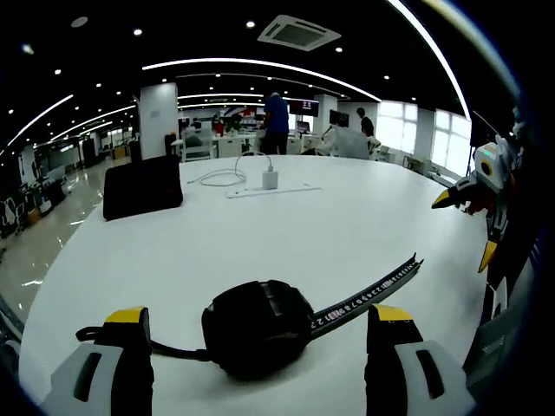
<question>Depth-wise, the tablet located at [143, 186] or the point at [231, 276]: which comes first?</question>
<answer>the point at [231, 276]</answer>
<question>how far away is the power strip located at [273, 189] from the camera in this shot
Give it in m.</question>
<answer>approximately 0.529 m</answer>
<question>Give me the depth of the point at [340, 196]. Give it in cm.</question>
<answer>approximately 51.4 cm</answer>
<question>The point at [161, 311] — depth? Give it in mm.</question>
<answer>approximately 172 mm</answer>
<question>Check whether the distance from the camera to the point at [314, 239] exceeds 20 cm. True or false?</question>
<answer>true</answer>
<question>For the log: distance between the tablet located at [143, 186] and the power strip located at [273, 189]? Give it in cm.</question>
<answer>approximately 36.1 cm</answer>
